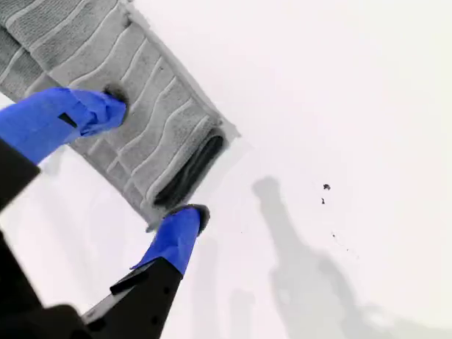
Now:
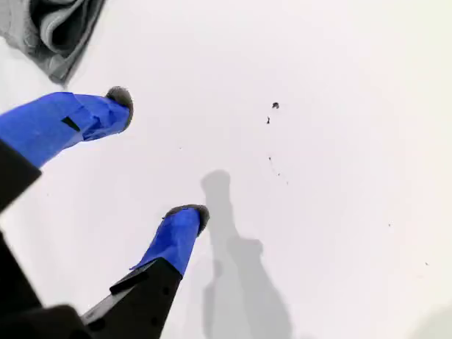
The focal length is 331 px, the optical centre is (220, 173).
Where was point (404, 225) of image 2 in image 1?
out of view
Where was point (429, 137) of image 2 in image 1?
out of view
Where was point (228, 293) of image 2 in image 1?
out of view
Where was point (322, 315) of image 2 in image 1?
out of view
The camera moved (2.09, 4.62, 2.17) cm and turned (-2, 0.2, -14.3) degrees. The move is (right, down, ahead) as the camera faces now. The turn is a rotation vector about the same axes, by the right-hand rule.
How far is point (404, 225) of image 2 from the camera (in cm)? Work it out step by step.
In image 1: out of view, so can't triangulate
Depth by eye ≈ 13.8 cm
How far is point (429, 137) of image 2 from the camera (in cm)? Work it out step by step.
In image 1: out of view, so can't triangulate
Depth by eye ≈ 13.6 cm
